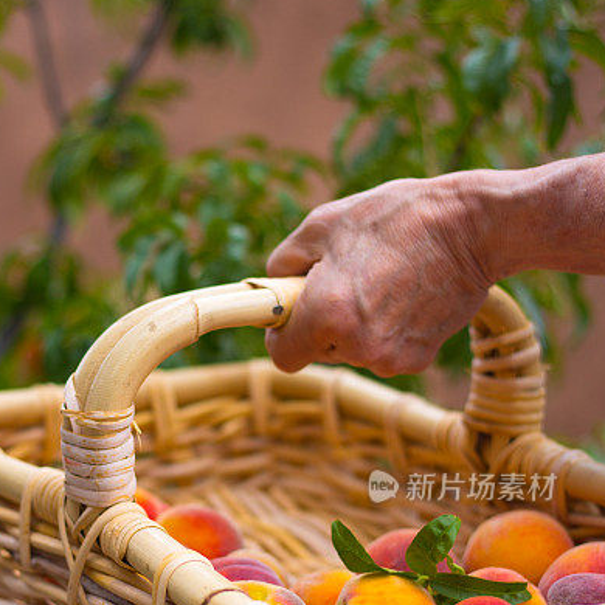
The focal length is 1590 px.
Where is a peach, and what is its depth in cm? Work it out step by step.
Location: (517, 543)
Opposite edges: (464, 551), (570, 537)
Span in pixels = √((570 - 464)² + (551 - 537)²) = 107 px
Real span ≈ 6.4 cm
Depth = focal length × real span / span in pixels = 1590 × 6.4 / 107 = 95.1 cm
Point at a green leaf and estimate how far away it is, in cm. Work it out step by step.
Location: (478, 588)
Opposite edges: (432, 584), (529, 593)
Span in pixels = √((529 - 432)² + (593 - 584)²) = 97 px
Real span ≈ 5.2 cm
Depth = focal length × real span / span in pixels = 1590 × 5.2 / 97 = 85.2 cm
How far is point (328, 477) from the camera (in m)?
1.168
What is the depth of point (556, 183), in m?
0.847
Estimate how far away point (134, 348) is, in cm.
84.1
